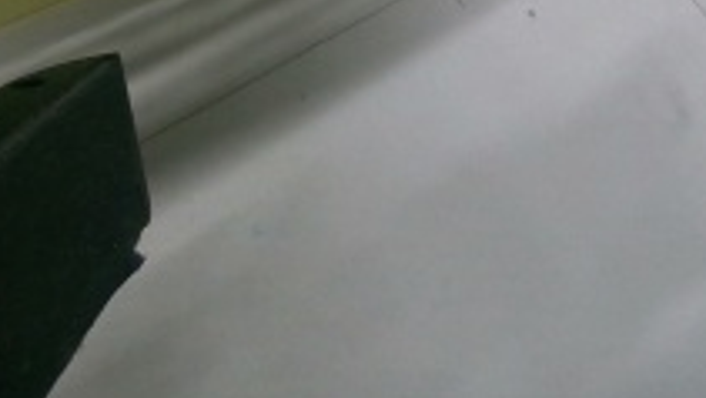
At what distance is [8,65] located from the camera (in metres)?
0.134

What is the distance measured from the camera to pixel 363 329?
0.121 meters

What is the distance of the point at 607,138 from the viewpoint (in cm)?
13.0

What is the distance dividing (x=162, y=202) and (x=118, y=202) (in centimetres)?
4.3

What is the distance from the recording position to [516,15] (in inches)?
5.40

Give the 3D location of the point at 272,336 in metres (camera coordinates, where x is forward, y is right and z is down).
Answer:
(0.121, -0.012, 0.022)

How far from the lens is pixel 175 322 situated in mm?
121

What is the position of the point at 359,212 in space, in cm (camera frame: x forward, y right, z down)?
(12.6, 0.2, 0.2)

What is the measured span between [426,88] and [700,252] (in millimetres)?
58

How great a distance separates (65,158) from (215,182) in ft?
0.172

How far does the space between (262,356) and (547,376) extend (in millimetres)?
46

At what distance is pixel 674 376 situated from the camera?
11.9cm

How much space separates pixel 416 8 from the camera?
0.137 metres

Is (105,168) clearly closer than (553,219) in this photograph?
Yes

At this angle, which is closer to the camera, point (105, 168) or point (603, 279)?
point (105, 168)

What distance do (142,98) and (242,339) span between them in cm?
4.6

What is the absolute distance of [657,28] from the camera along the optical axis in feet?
0.449

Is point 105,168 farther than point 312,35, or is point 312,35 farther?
point 312,35

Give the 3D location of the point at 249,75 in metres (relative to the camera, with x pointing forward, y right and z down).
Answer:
(0.133, -0.018, -0.022)

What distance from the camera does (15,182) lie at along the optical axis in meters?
0.069
